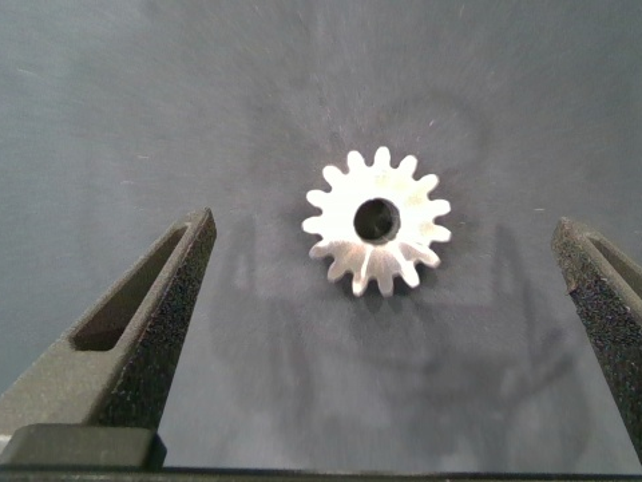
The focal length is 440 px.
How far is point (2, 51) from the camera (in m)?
0.165
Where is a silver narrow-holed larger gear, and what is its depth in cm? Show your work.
Location: (376, 228)
Edges: (304, 221), (432, 221)
Size in pixels = 432 − 304 = 128 px
Physical size ≈ 4.2 cm
Depth = focal length × physical size / size in pixels = 440 × 4.2 / 128 = 14.4 cm
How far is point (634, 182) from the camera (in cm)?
17.6
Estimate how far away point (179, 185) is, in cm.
17.1
